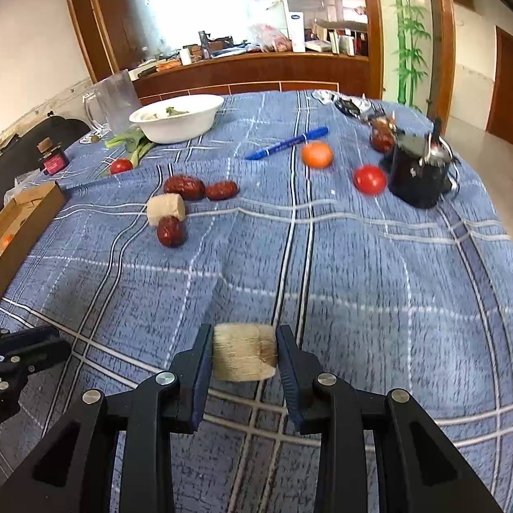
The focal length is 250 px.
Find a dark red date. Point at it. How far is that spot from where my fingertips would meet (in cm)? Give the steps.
Where the fingertips would meet: at (244, 335), depth ~ 12.9 cm
Dark red date: at (225, 189), depth ~ 22.4 cm
Forward = object depth - fingertip depth = 22.4 - 12.9 = 9.5 cm
Right of the fingertips ~ -1.7 cm
Down from the fingertips ~ -10.9 cm
Straight-line distance = sqrt(forward**2 + right**2 + down**2) = sqrt(9.5**2 + (-1.7)**2 + (-10.9)**2) = 14.6 cm
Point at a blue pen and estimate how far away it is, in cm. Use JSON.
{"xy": [317, 132], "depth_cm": 28.8}
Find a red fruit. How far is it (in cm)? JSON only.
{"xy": [368, 178], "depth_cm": 19.1}
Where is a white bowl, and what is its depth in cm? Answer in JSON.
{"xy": [171, 129], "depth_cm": 30.6}
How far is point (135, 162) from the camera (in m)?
0.320
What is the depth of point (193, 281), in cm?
17.6
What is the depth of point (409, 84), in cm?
57.1
